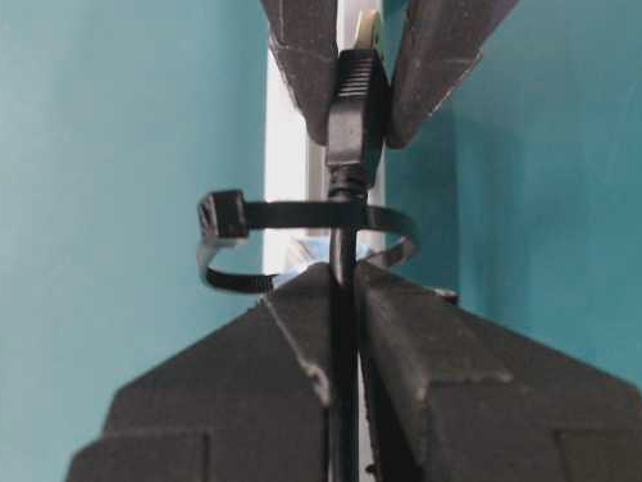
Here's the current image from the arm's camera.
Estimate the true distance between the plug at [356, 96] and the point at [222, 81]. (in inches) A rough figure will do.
Approximately 4 inches.
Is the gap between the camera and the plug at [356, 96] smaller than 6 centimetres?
No
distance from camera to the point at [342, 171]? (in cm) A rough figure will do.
About 16 centimetres.
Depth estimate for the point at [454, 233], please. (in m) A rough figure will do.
Roughly 0.23 metres from the viewpoint.
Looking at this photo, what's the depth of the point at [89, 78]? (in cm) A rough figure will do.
It's roughly 24 centimetres from the lens.
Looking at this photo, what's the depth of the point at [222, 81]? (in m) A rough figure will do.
I'd estimate 0.24 metres.
